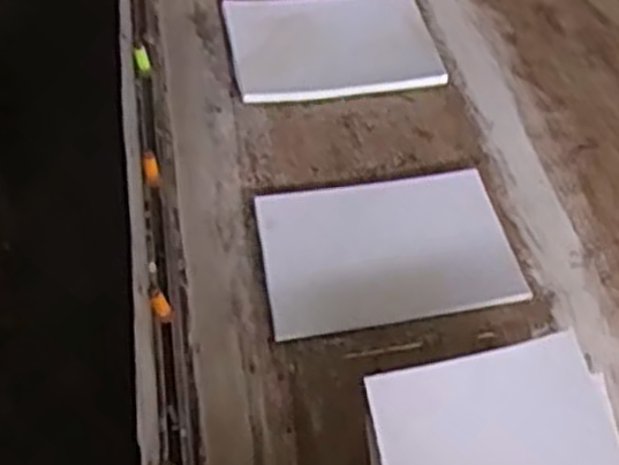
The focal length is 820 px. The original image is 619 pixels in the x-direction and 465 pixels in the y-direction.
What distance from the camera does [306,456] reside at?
0.751m

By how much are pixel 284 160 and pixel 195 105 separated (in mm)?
140

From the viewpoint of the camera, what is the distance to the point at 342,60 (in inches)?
43.20

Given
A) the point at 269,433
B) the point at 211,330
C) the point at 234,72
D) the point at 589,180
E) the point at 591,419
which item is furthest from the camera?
the point at 234,72

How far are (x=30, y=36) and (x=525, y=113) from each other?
1.417 metres

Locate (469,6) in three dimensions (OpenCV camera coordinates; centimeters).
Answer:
(22.8, -31.8, 117.0)

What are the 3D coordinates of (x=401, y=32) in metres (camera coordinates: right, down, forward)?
(0.126, -0.266, 1.119)

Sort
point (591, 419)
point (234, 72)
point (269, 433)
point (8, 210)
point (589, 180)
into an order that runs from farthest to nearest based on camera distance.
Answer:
point (8, 210) > point (234, 72) > point (589, 180) > point (269, 433) > point (591, 419)

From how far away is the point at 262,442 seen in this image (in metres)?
0.762

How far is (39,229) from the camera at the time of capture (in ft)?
6.217

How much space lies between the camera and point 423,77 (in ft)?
3.514

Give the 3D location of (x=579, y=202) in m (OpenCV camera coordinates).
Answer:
(0.317, -0.036, 0.940)

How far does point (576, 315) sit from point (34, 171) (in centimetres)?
136.1

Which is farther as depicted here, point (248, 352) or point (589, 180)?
point (589, 180)

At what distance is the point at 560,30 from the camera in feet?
3.726

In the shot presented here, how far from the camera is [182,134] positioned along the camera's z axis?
101.9cm

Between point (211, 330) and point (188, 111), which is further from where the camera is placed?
point (188, 111)

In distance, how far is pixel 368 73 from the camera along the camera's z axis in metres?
1.081

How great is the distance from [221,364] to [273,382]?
0.185 ft

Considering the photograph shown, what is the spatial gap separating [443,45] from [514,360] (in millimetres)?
560

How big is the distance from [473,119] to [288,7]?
323 millimetres

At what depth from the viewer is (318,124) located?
3.412ft

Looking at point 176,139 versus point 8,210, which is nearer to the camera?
point 176,139
